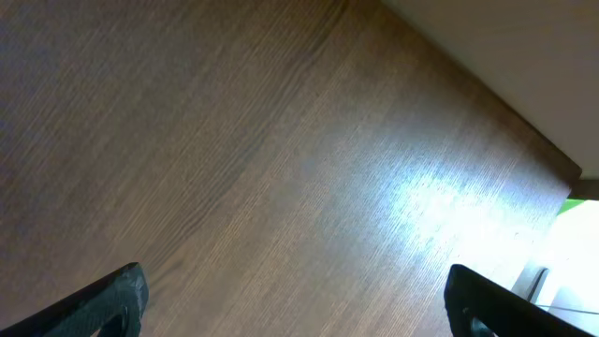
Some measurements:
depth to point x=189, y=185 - 329 millimetres
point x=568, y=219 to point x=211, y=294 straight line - 478 millimetres
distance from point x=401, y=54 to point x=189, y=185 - 289 millimetres
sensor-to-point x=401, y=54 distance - 362 millimetres
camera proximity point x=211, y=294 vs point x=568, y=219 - point x=211, y=294
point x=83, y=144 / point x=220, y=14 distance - 198 millimetres
